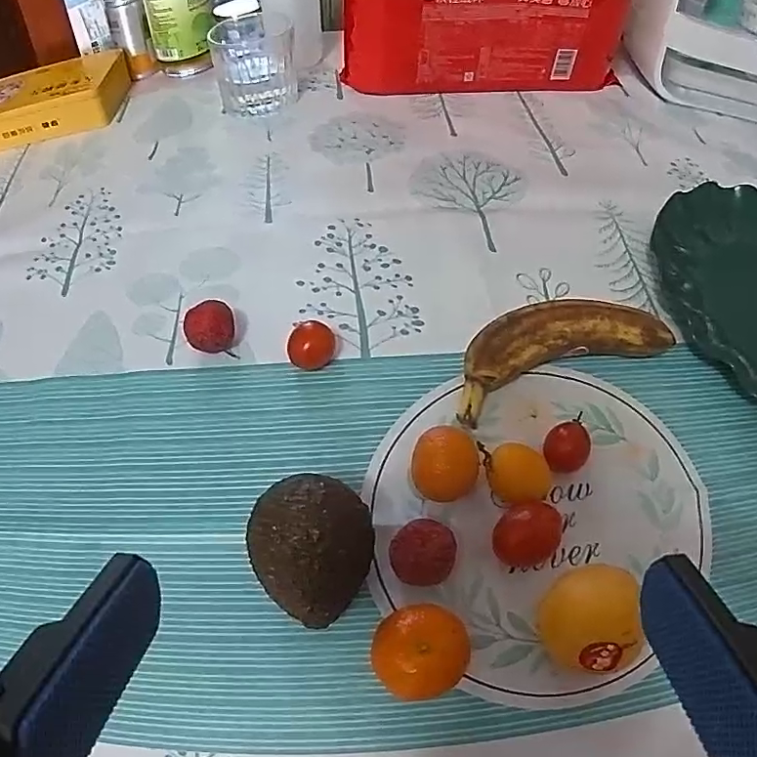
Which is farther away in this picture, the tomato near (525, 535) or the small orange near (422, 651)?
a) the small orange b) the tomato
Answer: b)
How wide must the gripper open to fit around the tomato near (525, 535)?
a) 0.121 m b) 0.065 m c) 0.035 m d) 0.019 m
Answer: c)
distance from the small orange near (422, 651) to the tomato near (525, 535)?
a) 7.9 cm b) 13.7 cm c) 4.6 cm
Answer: a)
